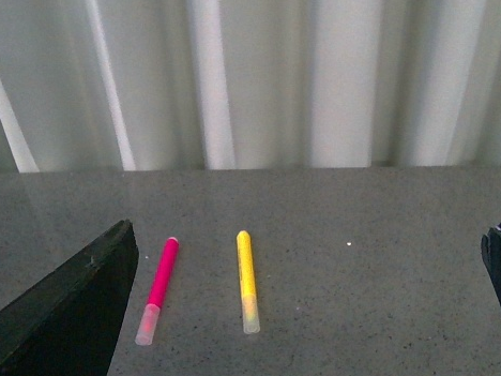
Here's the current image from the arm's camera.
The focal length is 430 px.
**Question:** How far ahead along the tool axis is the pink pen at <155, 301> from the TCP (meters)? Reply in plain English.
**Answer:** Along where the gripper points, the separation between its tips and the pink pen at <155, 301> is 0.212 m.

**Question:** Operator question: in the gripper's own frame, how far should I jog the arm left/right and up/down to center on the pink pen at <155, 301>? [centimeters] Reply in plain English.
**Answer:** To line the gripper up with the pink pen at <155, 301> in its own frame, it should move 12.3 cm to the left and 28.5 cm down.

